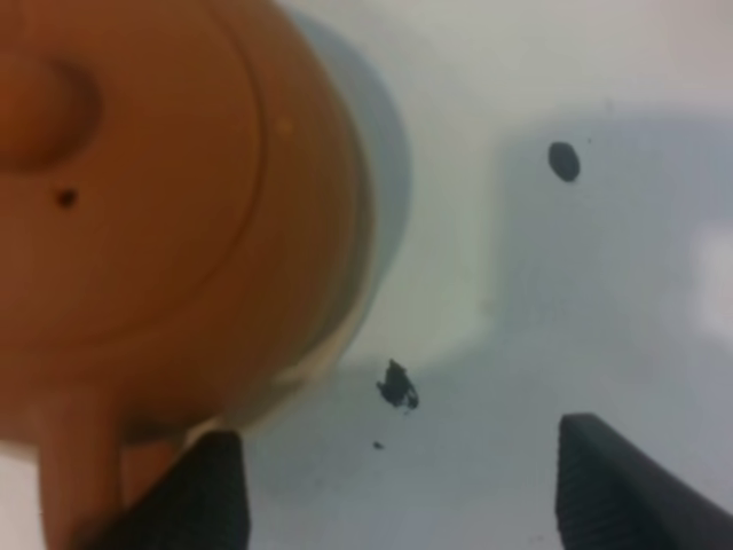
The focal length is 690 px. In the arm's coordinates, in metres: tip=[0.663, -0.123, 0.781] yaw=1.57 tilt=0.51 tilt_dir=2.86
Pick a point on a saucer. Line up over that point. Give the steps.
Saucer: pixel (317, 362)
Spot straight below the gripper: (359, 431)
Offset right in the image ≈ -0.009 m
Offset up in the image ≈ 0.015 m
Image right, in the arm's axes = (cos(yaw), sin(yaw)) = (cos(1.57), sin(1.57)) = (0.001, 1.000)
Image up, in the arm's axes = (-sin(yaw), cos(yaw)) = (-1.000, 0.001)
Move = offset right · image right + offset up · image up = -0.009 · (0.001, 1.000) + 0.015 · (-1.000, 0.001) = (-0.015, -0.009) m
Target = tip + move = (0.663, -0.123) + (-0.015, -0.009) = (0.648, -0.132) m
Length of the move = √((-0.015)² + (-0.009)²) = 0.017 m
Lined up before the move (within 0.02 m)? 0.017 < 0.02, so yes
